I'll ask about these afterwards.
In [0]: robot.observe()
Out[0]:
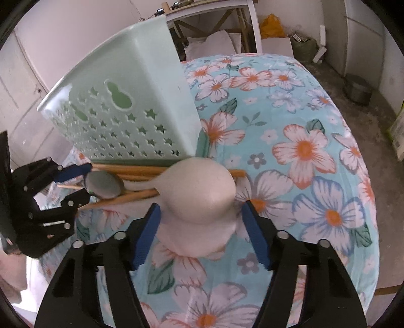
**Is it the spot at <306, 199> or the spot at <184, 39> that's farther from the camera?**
spot at <184, 39>

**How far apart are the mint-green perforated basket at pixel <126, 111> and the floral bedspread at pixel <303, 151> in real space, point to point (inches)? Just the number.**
6.5

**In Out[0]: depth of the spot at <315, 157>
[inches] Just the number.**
4.8

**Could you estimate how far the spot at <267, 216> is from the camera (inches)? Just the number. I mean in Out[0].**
4.4

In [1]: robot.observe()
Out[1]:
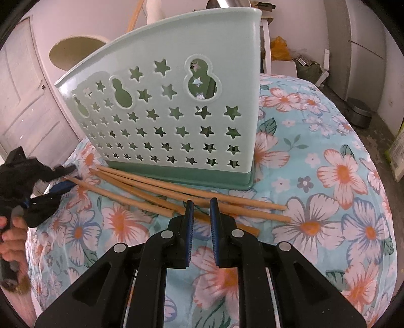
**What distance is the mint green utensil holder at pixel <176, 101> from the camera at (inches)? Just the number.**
3.6

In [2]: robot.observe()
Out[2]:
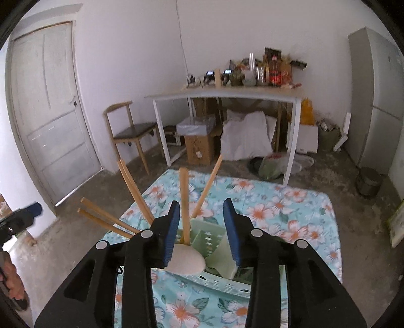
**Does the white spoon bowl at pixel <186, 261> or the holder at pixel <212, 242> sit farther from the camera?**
holder

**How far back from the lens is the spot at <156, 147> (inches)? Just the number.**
79.2

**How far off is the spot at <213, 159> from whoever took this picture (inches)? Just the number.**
62.0

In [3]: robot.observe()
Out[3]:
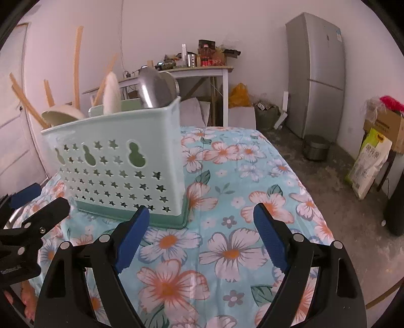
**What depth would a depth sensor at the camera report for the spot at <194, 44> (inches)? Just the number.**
63.5

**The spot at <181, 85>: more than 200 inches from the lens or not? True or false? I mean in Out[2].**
False.

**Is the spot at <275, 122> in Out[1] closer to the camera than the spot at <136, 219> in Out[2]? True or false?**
True.

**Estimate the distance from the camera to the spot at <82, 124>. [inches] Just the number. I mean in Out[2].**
51.0

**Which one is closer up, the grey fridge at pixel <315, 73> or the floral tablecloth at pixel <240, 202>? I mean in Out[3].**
floral tablecloth

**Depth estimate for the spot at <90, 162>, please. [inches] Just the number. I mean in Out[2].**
58.9

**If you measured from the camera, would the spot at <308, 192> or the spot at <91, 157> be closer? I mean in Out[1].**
spot at <308, 192>

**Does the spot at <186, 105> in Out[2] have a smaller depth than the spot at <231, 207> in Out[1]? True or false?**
False.

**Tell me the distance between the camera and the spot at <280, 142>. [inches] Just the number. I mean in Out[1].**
6.5

